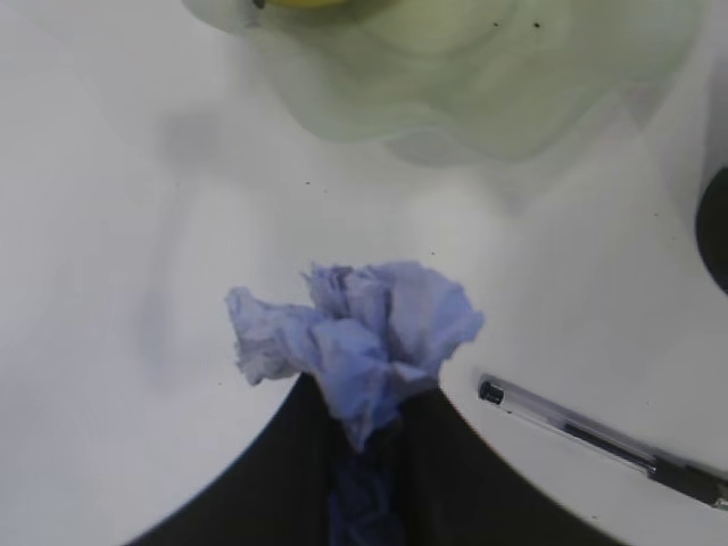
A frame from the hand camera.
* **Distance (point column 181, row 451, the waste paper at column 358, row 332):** 18.0 cm
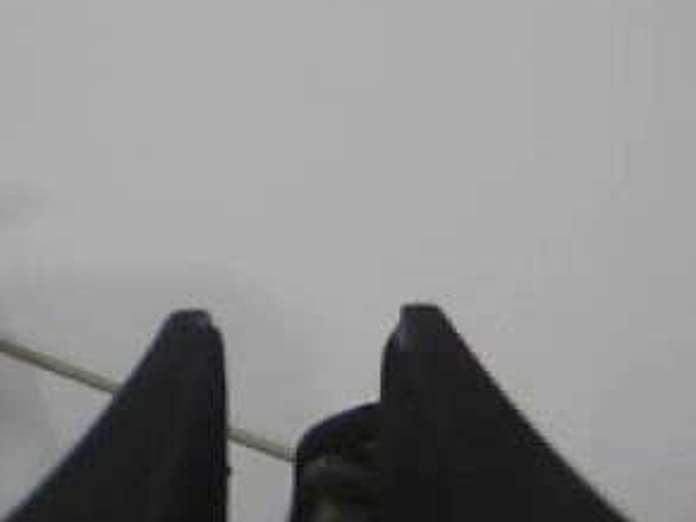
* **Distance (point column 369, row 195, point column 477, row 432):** 26.1 cm
